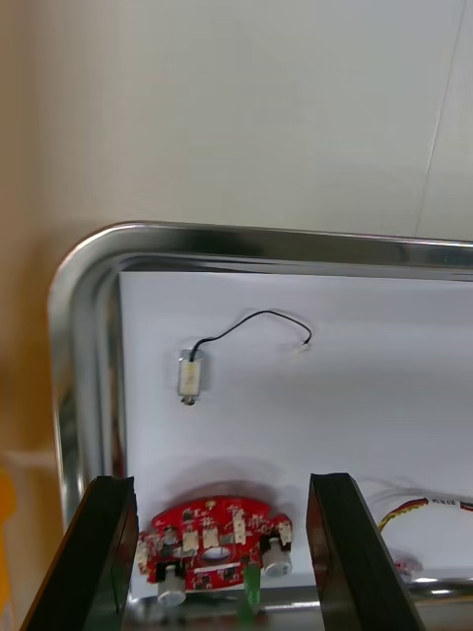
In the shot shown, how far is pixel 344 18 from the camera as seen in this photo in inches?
6.26

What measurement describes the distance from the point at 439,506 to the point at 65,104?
0.30 meters

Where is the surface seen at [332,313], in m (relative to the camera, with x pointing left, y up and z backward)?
(-0.053, -0.004, -0.196)

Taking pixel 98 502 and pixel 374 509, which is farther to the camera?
pixel 374 509

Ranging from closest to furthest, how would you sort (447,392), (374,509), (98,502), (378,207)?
1. (98,502)
2. (378,207)
3. (447,392)
4. (374,509)

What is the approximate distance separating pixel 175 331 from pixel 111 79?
11.3 centimetres

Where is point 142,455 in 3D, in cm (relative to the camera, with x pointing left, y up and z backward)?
(4.6, -8.1, -21.0)

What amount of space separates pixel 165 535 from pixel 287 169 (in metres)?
0.20

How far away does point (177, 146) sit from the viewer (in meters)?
0.17

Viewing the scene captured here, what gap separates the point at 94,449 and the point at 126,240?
4.06 inches

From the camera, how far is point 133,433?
20.5 cm

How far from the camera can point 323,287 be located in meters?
0.19

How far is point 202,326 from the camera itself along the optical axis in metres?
0.19

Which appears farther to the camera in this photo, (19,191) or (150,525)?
(150,525)

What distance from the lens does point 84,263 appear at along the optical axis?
0.15 metres

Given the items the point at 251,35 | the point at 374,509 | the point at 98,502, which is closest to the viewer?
the point at 98,502

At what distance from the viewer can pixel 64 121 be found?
0.528ft

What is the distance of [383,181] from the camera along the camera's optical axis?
18.1 cm

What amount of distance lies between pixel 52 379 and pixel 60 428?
0.079ft

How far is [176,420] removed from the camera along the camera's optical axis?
0.20 meters

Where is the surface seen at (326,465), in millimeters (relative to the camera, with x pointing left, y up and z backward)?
(-58, -93, -225)

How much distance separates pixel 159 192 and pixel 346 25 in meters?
0.10
